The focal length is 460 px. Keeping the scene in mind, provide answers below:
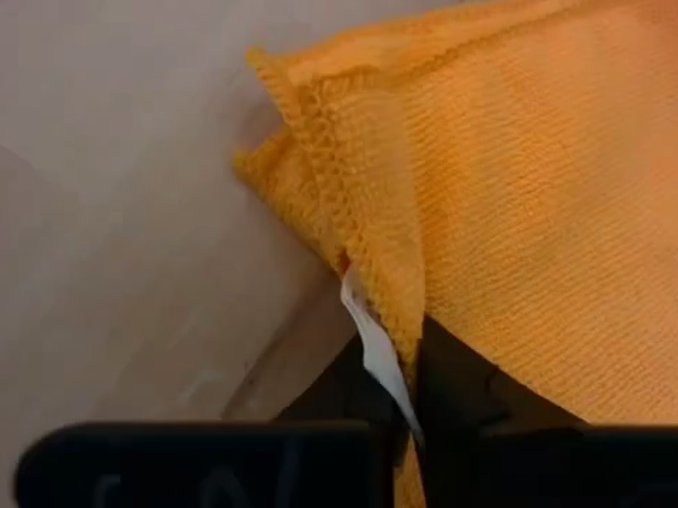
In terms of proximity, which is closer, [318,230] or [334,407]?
[334,407]

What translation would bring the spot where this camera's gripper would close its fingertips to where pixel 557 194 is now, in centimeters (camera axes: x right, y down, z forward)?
(3.9, -3.5, 0.2)

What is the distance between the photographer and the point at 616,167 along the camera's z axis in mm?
119

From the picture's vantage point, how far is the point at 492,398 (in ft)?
0.207

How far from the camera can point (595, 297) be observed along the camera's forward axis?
11.1 centimetres

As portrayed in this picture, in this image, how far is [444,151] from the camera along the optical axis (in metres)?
0.103

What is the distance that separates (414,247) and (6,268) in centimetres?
7.0

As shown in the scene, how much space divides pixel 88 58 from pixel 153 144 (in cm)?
1.6

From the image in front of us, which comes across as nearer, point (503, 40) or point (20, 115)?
point (20, 115)

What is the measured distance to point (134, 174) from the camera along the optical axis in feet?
0.251

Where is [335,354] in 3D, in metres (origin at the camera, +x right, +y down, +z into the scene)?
(-0.001, 0.019, 0.086)

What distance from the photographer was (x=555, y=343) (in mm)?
106

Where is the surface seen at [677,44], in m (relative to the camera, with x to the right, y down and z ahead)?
(0.099, -0.061, 0.128)

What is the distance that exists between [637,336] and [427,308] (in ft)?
0.193

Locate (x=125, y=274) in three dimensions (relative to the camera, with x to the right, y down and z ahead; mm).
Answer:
(-35, 3, 75)

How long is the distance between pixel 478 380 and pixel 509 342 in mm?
38

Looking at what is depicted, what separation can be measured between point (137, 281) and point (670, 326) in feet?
0.417

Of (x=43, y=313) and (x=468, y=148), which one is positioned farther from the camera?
(x=468, y=148)

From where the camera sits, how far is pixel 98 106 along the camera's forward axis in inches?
2.97

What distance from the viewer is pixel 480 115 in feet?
0.353

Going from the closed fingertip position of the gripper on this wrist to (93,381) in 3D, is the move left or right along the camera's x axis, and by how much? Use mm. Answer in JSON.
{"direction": "left", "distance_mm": 54}

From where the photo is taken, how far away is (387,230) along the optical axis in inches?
3.51

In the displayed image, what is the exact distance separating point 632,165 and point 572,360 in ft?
0.189

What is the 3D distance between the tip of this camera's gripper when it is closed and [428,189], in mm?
36
